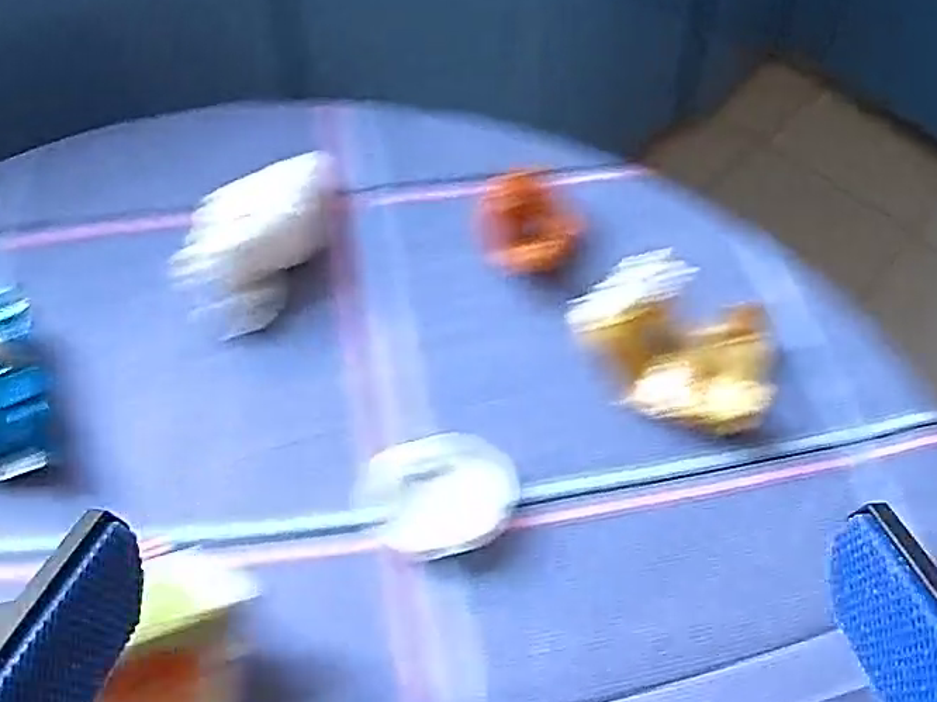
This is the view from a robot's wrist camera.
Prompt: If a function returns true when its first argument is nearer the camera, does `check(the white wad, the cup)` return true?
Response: no

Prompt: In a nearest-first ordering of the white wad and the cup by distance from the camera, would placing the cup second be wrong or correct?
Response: wrong

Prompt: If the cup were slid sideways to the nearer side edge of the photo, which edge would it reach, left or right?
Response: left

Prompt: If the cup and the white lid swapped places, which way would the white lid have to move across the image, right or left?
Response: left

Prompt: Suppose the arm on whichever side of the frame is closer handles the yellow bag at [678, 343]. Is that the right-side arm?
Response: yes

